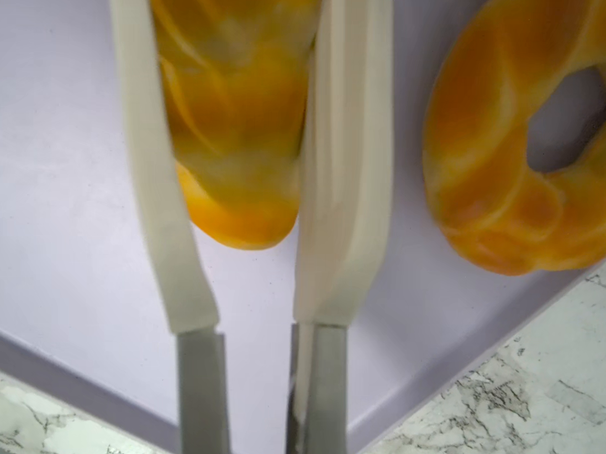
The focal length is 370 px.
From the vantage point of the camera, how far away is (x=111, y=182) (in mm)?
130

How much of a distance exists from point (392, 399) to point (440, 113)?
13.7 cm

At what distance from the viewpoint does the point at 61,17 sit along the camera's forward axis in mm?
110

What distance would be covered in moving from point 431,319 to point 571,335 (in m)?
0.086

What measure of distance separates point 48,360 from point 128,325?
0.134 feet

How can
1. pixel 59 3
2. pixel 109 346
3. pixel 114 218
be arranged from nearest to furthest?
pixel 59 3 < pixel 114 218 < pixel 109 346

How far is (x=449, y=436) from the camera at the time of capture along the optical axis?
22.6 cm

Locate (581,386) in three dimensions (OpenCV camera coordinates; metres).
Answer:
(0.161, 0.088, 0.228)

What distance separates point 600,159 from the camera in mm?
146

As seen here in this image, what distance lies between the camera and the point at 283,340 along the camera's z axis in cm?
17.2

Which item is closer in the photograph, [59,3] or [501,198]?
[59,3]

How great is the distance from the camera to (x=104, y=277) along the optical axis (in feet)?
0.470

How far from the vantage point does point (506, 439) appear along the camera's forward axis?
236 millimetres

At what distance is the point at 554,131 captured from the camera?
0.510ft

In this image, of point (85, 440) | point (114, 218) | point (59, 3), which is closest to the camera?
point (59, 3)

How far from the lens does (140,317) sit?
0.153 metres

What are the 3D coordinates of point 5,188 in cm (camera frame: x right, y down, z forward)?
(-10.7, -1.3, 12.4)

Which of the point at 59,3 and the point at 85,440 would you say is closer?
the point at 59,3

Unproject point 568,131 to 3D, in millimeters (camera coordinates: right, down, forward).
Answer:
(100, -34, 156)

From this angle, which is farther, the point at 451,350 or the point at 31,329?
the point at 451,350

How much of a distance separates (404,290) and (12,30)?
0.561 feet

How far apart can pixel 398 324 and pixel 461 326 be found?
3.3cm

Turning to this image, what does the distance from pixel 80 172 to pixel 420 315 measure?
15.6 centimetres
